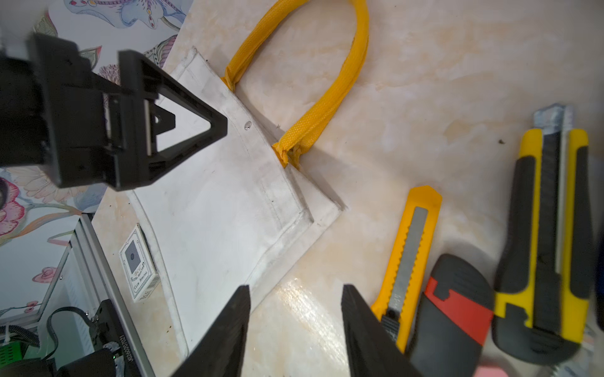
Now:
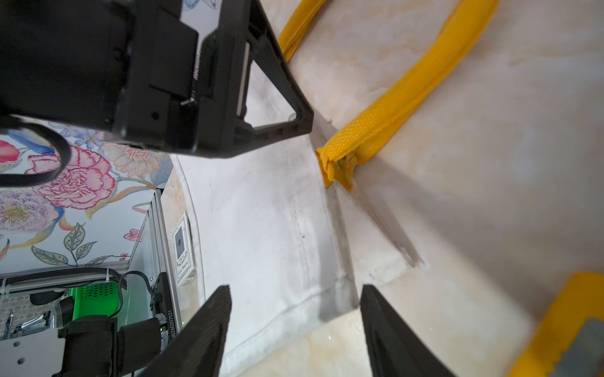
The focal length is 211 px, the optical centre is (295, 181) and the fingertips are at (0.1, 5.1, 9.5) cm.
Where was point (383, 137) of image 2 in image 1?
[316, 133]
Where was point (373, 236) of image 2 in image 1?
[317, 196]
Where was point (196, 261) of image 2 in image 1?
[158, 267]
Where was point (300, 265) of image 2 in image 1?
[273, 219]
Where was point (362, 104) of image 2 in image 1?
[300, 113]
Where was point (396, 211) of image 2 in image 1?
[329, 180]
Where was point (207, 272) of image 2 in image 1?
[172, 274]
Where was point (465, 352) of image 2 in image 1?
[373, 250]
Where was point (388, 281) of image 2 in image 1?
[329, 225]
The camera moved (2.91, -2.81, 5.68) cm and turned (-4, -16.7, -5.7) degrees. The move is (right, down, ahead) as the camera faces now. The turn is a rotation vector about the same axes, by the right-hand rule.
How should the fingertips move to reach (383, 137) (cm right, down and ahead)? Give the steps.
Match in image 1: (316, 133)
Lens distortion: small, but non-square pixels can throw off triangulation
Depth: about 14.5 cm
Right of the camera: about 6.1 cm
Down from the camera: about -2.8 cm
From the fingertips = (right, down, depth) - fingertips = (6.1, -2.8, 14.5) - (0.1, 5.1, 9.5) = (6.0, -7.9, 5.0) cm
Is that point where the fingertips would close? no
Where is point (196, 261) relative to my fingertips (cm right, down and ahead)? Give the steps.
Match in image 1: (158, 267)
Lens distortion: small
With the camera's turn undone = (158, 267) rotated by (4, 16.7, 5.7) degrees = (229, 231)
Shift in x = 229 - 196 = 33 px
Pixels from centre = 229 - 295 = -66 px
Depth = (focal length * move right - pixels from centre * move ahead) / shift = (211 * 2.91 - (-66) * 5.68) / 33 = (614.01 - (-374.88)) / 33 = 988.89 / 33 = 30.0 cm
Right of the camera: about -14.0 cm
Down from the camera: about 10.6 cm
From the fingertips = (right, down, depth) - fingertips = (-14.0, 10.6, 30.0) - (0.1, 5.1, 9.5) = (-14.1, 5.5, 20.5) cm
Is that point where the fingertips would close? no
